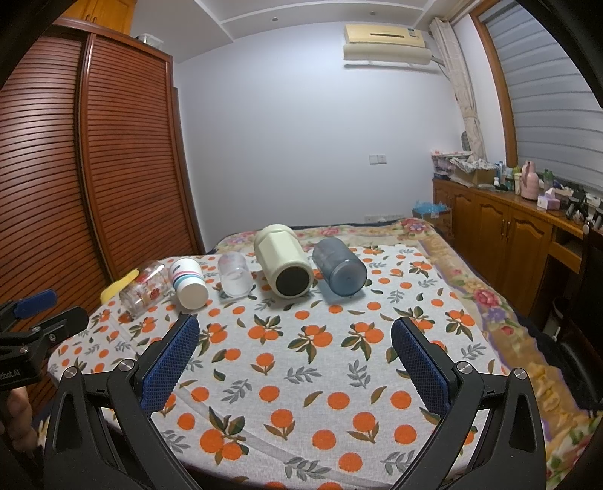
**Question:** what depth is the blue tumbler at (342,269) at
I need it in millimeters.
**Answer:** Somewhere near 336 mm.

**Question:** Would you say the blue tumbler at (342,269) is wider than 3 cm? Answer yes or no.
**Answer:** Yes

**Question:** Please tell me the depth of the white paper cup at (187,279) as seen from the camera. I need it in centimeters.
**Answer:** Somewhere near 34.9 cm.

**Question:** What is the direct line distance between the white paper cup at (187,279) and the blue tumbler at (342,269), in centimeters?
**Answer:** Close to 24.6 cm.

